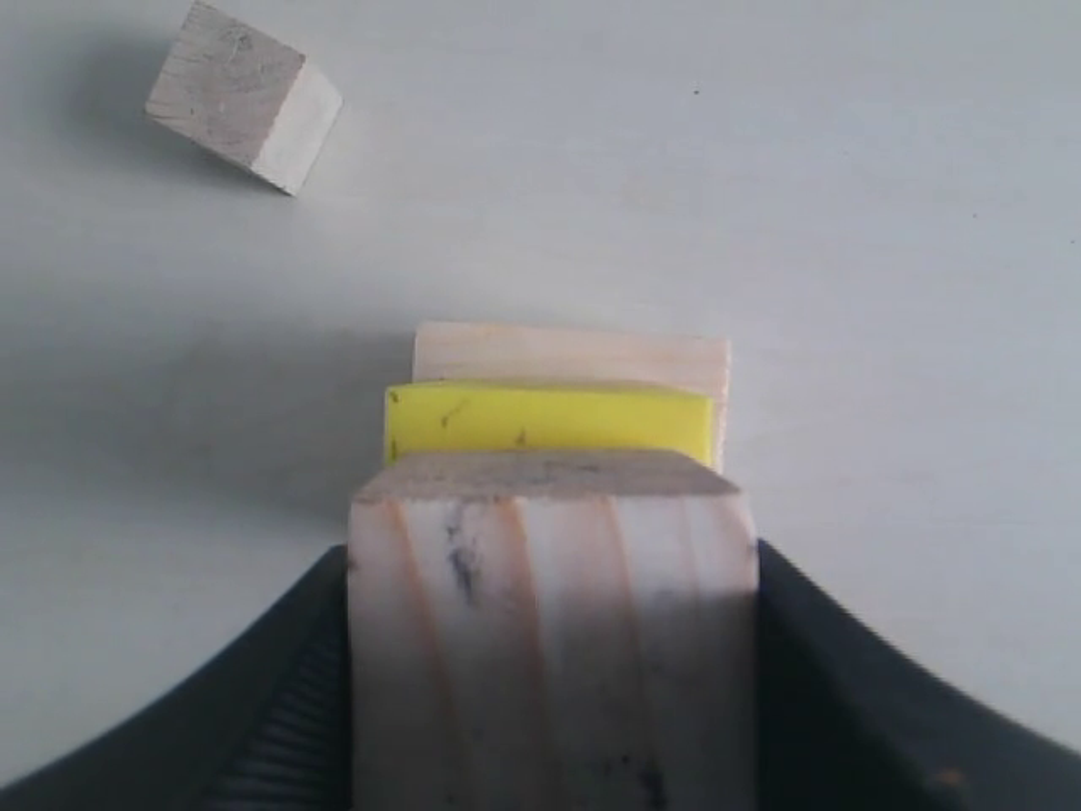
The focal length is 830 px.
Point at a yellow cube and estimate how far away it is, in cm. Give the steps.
Pixel: (544, 424)
Endpoints: (386, 421), (712, 425)
Size in the image = sqrt((712 - 386)^2 + (425 - 421)^2) = 326 px
Actual size: about 5.9 cm
Distance = focal length * actual size / size in the image = 830 * 5.9 / 326 = 15.0 cm
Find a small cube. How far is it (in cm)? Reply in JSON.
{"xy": [245, 95], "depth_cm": 24.7}
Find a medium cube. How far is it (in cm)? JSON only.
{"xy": [553, 642], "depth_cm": 9.8}
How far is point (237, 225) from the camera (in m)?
0.295
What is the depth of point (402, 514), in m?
0.099
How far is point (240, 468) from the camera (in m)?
0.296
